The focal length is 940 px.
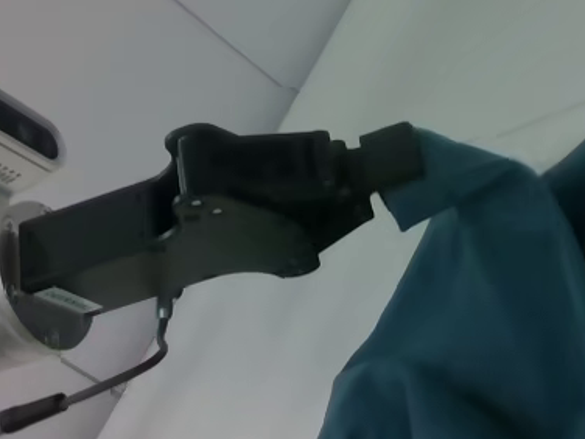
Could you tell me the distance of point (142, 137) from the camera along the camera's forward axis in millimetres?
1023

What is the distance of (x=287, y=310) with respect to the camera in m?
0.73

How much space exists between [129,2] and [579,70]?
591mm

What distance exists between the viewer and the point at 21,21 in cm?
96.7

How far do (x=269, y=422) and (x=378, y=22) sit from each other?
541 mm

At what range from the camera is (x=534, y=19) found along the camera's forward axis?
0.68 metres

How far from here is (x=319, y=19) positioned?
3.774ft

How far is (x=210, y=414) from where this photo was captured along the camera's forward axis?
0.73 meters

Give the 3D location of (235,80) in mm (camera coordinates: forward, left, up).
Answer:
(1086, 65, 161)

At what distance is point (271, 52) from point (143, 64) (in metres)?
0.16

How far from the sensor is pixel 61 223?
39.8 cm

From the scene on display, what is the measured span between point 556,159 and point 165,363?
0.49 meters

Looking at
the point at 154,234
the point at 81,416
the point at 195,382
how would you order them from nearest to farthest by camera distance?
1. the point at 154,234
2. the point at 195,382
3. the point at 81,416

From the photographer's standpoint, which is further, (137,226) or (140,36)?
(140,36)

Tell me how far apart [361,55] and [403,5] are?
7.0 cm

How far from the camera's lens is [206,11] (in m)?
1.07

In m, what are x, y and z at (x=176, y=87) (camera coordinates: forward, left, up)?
(1.047, 0.128, 0.146)

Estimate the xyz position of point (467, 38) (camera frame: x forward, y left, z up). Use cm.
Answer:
(77.2, -14.6, 15.2)

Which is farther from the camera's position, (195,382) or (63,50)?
(63,50)

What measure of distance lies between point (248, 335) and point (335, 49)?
0.47m

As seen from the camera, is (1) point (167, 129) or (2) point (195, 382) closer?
(2) point (195, 382)

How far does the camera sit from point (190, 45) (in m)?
1.06

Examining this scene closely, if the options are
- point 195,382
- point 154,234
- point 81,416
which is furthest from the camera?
point 81,416
